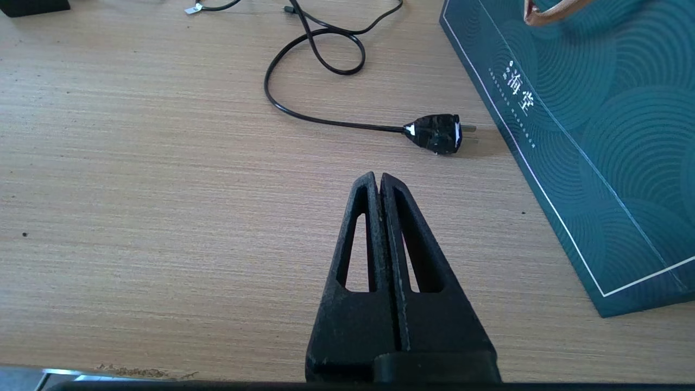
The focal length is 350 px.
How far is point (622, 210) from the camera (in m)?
0.192
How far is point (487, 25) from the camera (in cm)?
28.4
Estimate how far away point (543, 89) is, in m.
0.236
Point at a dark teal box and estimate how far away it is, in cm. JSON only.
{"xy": [582, 79], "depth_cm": 20.5}
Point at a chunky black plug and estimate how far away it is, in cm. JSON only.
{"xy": [433, 132], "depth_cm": 26.4}
